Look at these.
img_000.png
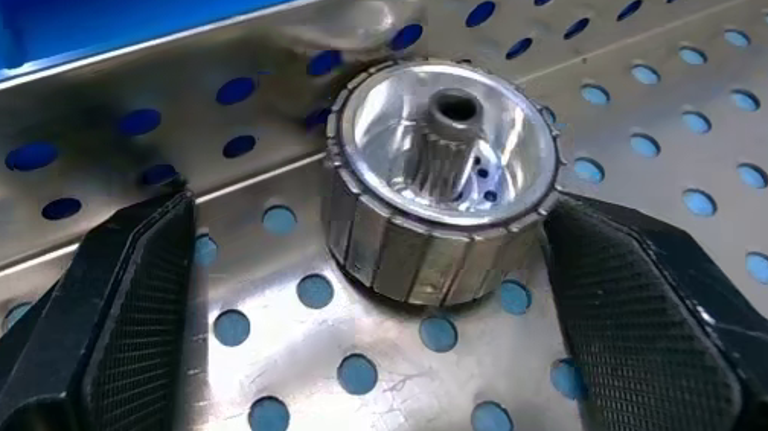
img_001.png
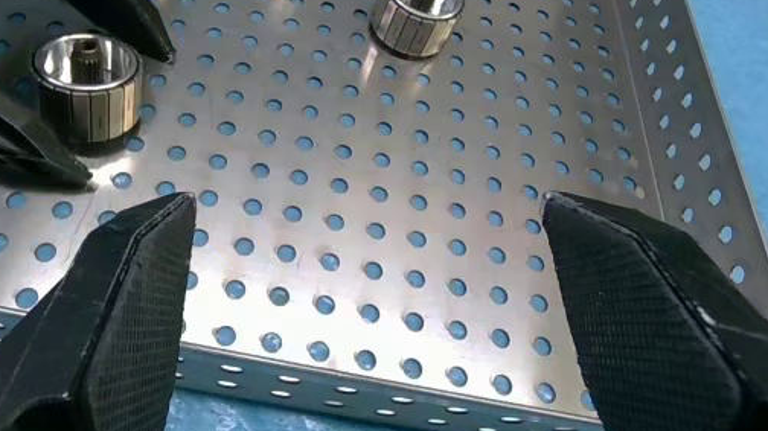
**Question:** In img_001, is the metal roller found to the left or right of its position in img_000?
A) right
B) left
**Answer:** B) left

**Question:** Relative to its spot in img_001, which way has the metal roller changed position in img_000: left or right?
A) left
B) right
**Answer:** B) right

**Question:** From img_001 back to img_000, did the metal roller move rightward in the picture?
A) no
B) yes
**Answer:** B) yes

